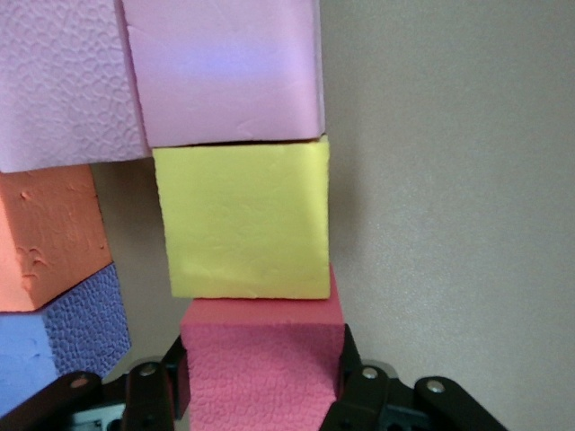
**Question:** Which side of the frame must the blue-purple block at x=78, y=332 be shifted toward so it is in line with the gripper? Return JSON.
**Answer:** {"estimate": "right"}

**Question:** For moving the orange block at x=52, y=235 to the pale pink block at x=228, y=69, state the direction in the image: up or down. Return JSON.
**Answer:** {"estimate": "up"}

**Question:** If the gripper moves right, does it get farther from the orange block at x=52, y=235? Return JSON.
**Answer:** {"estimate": true}

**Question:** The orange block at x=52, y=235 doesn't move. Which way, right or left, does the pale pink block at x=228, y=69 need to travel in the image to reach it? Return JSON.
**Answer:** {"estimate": "left"}

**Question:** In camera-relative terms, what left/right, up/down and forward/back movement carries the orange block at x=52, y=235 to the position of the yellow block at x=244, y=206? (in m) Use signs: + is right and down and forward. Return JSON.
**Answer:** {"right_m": 0.097, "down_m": -0.012, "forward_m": -0.039}

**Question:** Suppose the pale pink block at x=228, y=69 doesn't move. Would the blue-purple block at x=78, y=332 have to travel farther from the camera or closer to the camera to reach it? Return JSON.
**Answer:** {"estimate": "closer"}

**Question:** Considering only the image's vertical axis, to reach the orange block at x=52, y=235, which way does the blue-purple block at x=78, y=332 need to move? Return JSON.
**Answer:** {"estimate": "up"}

